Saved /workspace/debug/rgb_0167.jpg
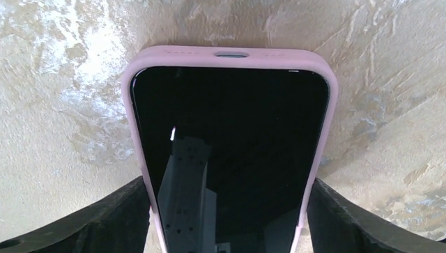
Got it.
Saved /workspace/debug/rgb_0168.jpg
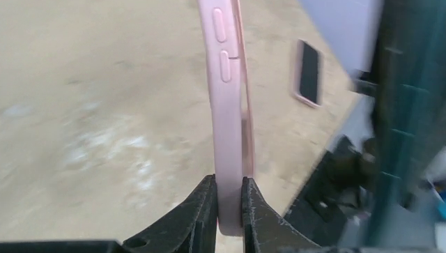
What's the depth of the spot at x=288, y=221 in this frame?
489 mm
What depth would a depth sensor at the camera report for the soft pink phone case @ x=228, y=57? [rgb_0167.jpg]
99 mm
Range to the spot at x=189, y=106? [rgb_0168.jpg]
460 mm
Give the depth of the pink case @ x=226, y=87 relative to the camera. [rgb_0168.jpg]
116 mm
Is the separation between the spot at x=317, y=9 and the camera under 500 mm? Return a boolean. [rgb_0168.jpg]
false
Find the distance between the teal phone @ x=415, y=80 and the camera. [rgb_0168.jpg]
134 mm
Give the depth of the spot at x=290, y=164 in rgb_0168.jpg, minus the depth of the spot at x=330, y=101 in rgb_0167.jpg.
432 mm
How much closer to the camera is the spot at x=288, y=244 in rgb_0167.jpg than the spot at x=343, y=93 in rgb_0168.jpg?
549 mm
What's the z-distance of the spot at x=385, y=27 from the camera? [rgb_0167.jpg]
97 mm
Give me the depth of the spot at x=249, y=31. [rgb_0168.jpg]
587 mm
